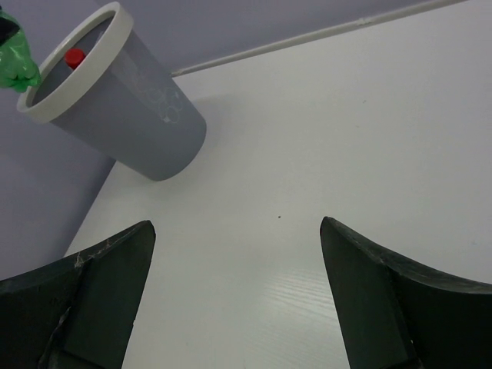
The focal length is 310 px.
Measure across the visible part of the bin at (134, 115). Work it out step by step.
Physical span ≈ 35.0 cm
Edges: (57, 45), (181, 169)
Span in the image = √((181 − 57)² + (169 − 45)²) = 175 px
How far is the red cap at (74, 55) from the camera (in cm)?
49.6
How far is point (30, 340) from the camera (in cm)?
6.6
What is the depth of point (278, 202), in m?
0.48
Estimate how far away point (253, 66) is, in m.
0.71
